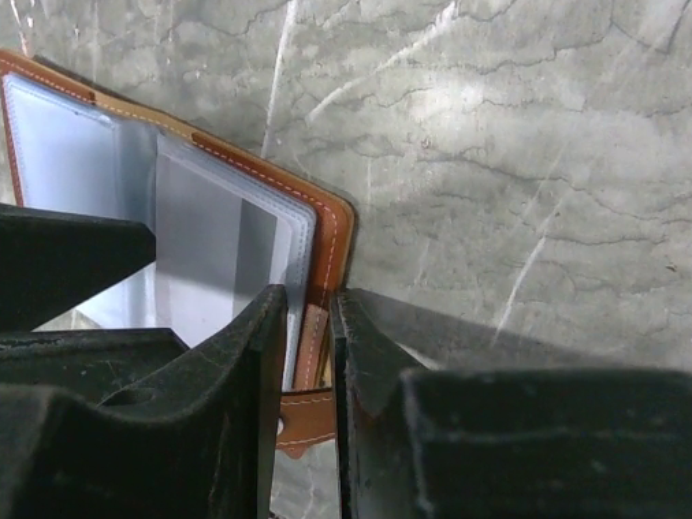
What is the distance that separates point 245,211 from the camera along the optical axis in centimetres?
15.2

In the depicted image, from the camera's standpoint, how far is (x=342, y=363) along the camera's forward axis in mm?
97

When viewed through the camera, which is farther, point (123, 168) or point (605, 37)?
point (123, 168)

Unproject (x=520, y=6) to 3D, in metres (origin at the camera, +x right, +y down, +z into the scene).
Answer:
(0.032, -0.046, 0.096)

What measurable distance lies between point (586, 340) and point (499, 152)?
0.044 meters

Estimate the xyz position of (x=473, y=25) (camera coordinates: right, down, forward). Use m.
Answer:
(0.025, -0.045, 0.102)

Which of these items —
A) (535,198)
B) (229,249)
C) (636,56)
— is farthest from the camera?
(229,249)

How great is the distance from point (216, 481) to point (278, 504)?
17.8 centimetres

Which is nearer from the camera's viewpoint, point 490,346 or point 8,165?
point 490,346

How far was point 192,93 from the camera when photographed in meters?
0.155

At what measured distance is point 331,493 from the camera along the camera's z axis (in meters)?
0.197

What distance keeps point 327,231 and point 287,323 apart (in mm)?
35

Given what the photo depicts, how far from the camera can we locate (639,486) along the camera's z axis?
31mm

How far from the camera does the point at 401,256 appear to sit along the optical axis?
13.5 centimetres

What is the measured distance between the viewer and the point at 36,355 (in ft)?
0.385

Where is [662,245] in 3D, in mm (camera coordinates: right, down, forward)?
(58, -3, 100)

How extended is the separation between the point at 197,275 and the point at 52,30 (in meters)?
0.103

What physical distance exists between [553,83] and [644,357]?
58 mm

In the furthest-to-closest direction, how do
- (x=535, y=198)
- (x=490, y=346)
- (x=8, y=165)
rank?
(x=8, y=165) > (x=490, y=346) > (x=535, y=198)

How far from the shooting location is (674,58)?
0.284ft

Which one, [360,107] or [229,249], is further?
[229,249]

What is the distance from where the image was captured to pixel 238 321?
0.378 ft

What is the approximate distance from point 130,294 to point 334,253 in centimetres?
10.4
